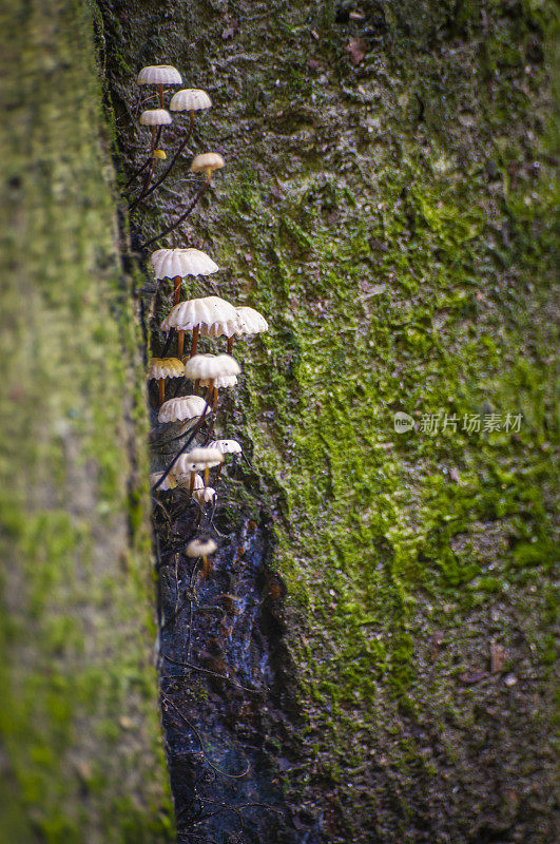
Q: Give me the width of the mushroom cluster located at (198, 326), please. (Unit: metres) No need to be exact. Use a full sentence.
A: The physical width of the mushroom cluster located at (198, 326) comes out to 0.02 metres.
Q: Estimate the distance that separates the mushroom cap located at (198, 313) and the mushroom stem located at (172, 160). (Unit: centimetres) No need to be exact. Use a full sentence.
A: The distance of the mushroom cap located at (198, 313) from the mushroom stem located at (172, 160) is about 4 centimetres.
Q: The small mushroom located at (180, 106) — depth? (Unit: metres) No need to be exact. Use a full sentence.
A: From the viewpoint of this photo, the small mushroom located at (180, 106) is 0.10 metres away.
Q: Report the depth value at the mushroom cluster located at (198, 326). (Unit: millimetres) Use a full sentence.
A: The z-distance from the camera to the mushroom cluster located at (198, 326) is 101 millimetres.
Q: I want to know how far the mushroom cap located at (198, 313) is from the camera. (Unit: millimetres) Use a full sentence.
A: The mushroom cap located at (198, 313) is at a depth of 96 millimetres.
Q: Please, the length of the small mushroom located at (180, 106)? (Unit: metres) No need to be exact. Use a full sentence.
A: The longest side of the small mushroom located at (180, 106) is approximately 0.02 metres.
